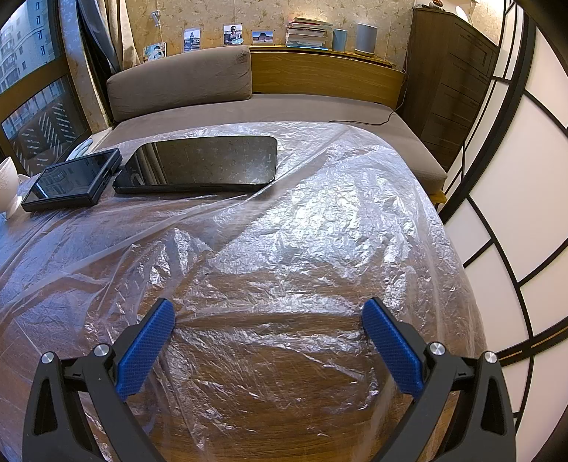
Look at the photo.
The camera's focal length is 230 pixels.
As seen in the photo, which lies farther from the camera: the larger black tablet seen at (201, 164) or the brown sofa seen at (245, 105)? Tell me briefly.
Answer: The brown sofa is farther.
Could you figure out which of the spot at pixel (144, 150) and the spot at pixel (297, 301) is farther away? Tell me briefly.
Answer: The spot at pixel (144, 150), it's more distant.
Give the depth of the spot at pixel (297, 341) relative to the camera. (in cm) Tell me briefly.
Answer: Close to 9.8 cm.
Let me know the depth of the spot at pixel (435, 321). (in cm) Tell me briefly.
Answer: I'd say 10.5 cm.
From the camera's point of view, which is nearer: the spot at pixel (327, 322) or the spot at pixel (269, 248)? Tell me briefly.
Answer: The closer one is the spot at pixel (327, 322).
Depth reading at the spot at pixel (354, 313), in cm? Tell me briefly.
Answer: Roughly 10.8 cm.
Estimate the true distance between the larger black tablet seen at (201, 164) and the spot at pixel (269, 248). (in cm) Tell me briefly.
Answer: About 9.5 cm, straight-line.
